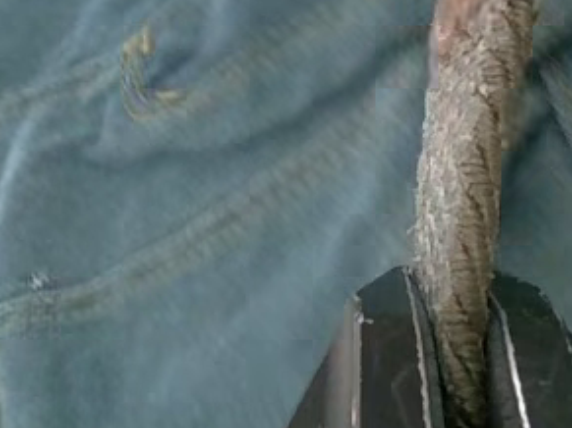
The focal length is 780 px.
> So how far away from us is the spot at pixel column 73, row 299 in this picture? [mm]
roughly 227 mm
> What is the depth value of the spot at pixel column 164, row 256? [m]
roughly 0.204 m
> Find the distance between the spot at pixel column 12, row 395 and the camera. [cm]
roughly 23.4 cm
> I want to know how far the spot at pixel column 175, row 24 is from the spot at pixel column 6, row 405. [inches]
roughly 4.8 in
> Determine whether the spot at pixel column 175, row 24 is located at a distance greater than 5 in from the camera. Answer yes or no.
yes
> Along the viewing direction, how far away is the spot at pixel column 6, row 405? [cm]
roughly 23.5 cm
